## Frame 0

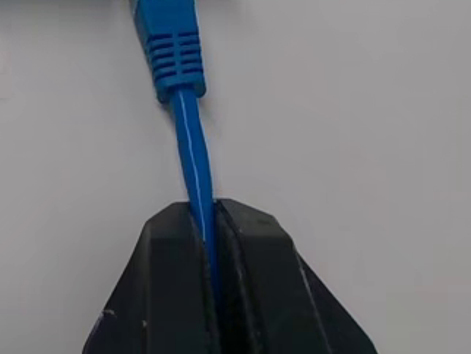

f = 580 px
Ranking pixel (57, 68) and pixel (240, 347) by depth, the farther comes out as pixel (57, 68).
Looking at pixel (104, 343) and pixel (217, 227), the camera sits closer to pixel (104, 343).
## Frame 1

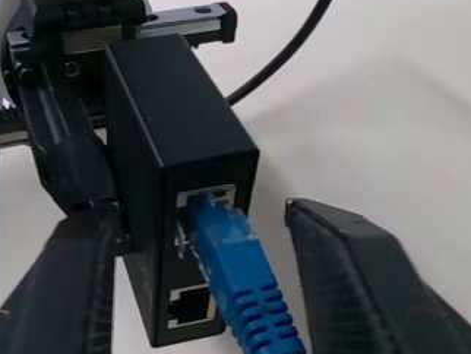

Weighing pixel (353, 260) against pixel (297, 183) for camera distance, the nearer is pixel (353, 260).
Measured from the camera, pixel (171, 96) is 127 millimetres away.
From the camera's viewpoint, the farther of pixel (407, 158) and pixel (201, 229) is pixel (407, 158).
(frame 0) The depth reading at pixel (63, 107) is 112 millimetres.
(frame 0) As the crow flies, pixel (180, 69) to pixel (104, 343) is 62 millimetres.
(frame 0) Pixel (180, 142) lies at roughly 111 millimetres from the camera.
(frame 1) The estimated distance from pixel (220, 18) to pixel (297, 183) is 85 millimetres.
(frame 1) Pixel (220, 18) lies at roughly 202 millimetres from the camera.
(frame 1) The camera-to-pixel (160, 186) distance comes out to 112 millimetres.
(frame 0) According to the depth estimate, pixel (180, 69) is 113 millimetres from the camera.
